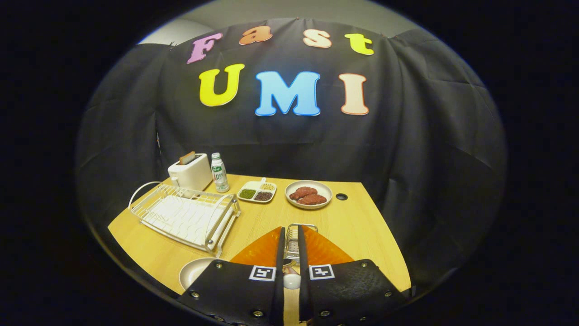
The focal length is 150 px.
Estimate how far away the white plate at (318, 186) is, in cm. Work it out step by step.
Real size ≈ 19.8 cm
Opposite edges: (285, 194), (332, 194)
Size in pixels = 332 − 285 = 47 px
Depth = focal length × real size / size in pixels = 150 × 19.8 / 47 = 63.2 cm
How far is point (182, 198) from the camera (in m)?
0.500
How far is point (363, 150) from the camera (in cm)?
79.5
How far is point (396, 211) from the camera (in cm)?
71.7
